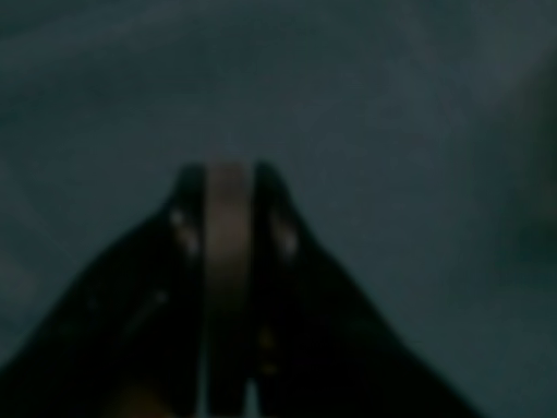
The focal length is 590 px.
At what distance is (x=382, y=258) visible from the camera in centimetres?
19.0

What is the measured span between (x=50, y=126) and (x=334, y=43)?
0.12m

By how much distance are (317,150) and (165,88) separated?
0.204ft

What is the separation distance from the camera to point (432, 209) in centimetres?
18.6

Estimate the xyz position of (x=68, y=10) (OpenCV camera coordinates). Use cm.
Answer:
(-8.3, -7.7, 23.1)

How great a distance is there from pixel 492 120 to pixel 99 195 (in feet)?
0.46

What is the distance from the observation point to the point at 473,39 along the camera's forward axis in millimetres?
184

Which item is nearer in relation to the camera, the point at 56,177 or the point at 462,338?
the point at 462,338

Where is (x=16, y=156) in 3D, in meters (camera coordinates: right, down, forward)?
(-0.109, -0.022, 0.239)

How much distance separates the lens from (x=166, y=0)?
0.22 m

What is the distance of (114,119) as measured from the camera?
22.4 cm

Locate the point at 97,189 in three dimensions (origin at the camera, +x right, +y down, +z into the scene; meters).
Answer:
(-0.071, -0.007, 0.226)

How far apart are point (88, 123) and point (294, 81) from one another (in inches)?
3.30

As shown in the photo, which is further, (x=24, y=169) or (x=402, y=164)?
(x=24, y=169)

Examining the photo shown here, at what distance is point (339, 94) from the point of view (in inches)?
7.73

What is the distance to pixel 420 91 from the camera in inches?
7.41

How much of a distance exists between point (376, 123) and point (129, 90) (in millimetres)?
94

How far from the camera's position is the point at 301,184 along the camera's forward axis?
0.20m

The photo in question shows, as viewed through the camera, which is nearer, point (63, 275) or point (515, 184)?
point (515, 184)

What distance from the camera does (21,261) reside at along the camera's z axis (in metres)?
0.24

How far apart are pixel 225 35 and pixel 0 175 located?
113 millimetres
